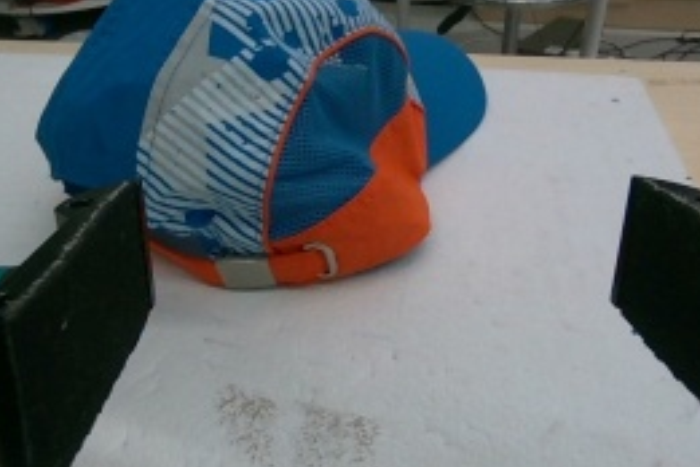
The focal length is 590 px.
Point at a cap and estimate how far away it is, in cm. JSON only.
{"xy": [248, 95], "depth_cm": 19.1}
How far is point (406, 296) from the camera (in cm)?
21.6
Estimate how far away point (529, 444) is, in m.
0.163
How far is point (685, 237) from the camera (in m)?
0.085
